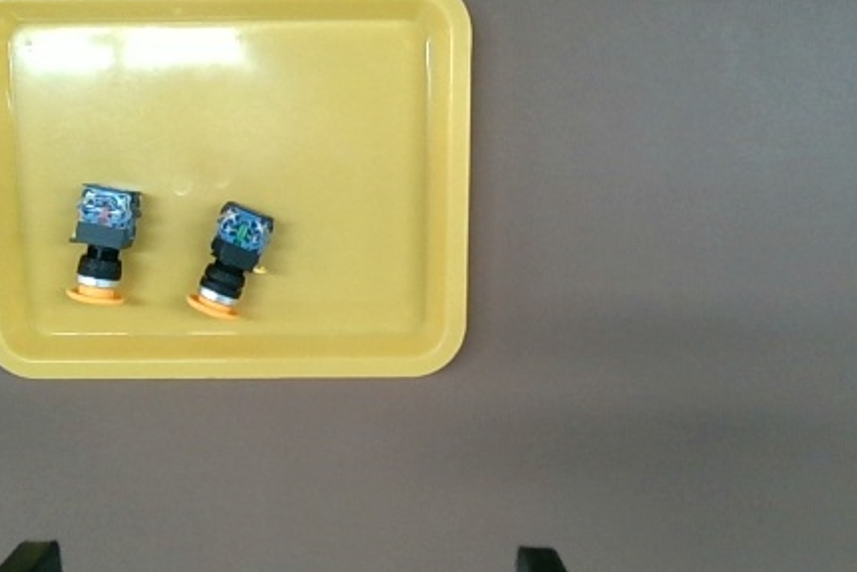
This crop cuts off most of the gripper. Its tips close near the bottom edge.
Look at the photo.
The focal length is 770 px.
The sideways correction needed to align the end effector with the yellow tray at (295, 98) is 0.8 inches to the left.
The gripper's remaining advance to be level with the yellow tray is 15.1 inches.
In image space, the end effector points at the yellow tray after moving up.
